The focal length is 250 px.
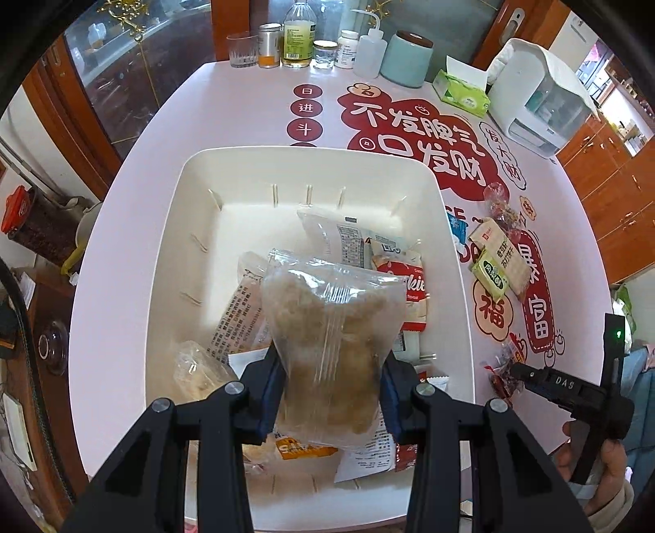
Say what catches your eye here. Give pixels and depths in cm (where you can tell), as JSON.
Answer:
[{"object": "white bin", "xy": [171, 229], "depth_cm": 17.7}, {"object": "teal jar", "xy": [407, 59]}, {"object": "tissue box", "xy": [460, 92], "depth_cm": 40.6}, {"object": "glass", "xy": [242, 48]}, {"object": "white appliance", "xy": [536, 98]}, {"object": "red-and-white cookie pack", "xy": [413, 287], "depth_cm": 22.2}]

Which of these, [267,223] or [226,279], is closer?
[226,279]

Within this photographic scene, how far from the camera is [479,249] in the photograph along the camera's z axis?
0.998 ft

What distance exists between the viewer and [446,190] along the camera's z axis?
0.335 m

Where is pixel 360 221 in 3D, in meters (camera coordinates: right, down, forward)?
(0.040, -0.066, 0.289)

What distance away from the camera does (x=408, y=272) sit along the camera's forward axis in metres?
0.221

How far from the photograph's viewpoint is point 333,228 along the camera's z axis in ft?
0.685

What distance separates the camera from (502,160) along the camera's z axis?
404 mm

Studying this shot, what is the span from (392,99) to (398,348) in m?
0.481

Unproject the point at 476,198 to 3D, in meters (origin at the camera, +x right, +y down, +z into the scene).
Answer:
(0.245, -0.129, 0.342)

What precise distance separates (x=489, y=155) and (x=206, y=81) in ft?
2.073

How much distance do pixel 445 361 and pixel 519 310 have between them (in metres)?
0.199

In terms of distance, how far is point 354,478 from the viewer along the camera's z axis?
16.8 cm

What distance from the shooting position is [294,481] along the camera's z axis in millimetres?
179

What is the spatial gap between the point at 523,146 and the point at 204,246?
0.777 m

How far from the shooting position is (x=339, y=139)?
0.340m

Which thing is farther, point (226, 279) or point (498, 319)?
point (498, 319)

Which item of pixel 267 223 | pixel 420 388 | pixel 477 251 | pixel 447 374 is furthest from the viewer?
pixel 477 251
